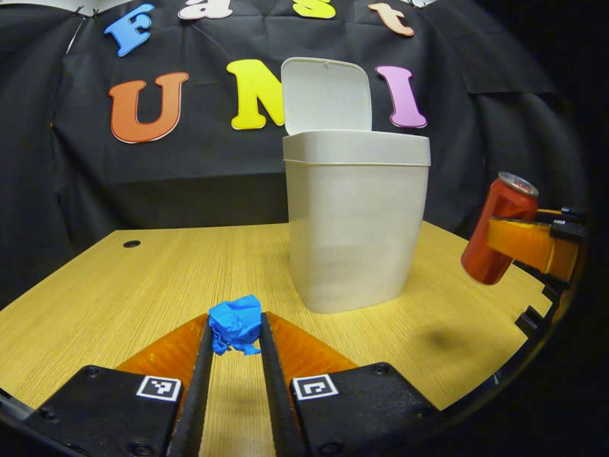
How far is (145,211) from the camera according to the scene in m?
0.64

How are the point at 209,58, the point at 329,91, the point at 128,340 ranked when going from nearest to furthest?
the point at 128,340 → the point at 329,91 → the point at 209,58

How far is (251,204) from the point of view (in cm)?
71.2

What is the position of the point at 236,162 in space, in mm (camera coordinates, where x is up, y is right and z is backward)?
(224, -195, -671)

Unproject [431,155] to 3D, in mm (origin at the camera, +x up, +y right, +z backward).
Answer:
(302, 513, -803)

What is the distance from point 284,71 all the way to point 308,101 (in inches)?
3.07

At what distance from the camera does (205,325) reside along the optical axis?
0.405ft

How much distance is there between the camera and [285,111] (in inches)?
14.96

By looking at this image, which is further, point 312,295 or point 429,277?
point 429,277

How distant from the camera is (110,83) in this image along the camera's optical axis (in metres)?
0.47

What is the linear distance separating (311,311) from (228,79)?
0.76 metres

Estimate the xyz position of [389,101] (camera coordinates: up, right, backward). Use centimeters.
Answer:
(49.1, 33.8, -71.3)

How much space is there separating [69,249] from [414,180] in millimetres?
1022

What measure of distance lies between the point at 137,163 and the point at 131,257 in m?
0.36

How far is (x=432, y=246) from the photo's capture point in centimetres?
57.9

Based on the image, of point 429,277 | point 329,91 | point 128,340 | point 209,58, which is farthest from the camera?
point 209,58

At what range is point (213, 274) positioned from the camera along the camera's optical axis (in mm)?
427

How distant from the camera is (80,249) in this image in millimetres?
591

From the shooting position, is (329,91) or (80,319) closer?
(80,319)

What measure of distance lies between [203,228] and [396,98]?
838 mm

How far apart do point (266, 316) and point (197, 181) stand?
0.63 metres

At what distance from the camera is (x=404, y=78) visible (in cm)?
68.6
